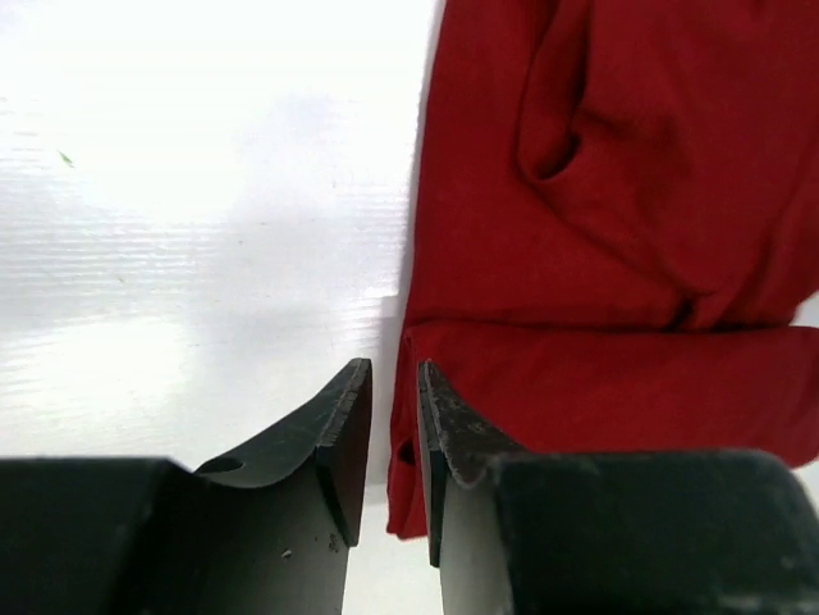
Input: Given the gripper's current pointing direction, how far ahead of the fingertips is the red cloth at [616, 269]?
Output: The red cloth at [616, 269]: 85 millimetres.
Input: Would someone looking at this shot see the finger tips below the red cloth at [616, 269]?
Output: Yes.
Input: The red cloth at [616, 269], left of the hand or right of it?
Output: Right!
